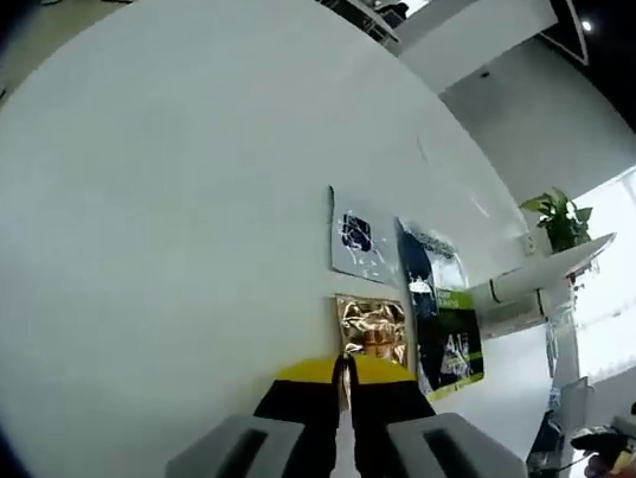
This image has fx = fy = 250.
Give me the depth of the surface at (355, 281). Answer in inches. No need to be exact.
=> Depth: 6 inches.
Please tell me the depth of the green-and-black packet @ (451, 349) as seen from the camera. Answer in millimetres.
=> The depth is 175 millimetres.
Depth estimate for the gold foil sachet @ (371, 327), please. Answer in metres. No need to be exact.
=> Depth: 0.14 metres.
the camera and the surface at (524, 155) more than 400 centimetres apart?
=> no
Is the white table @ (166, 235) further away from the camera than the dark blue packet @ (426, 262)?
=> no
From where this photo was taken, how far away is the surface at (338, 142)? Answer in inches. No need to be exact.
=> I'd say 8 inches.
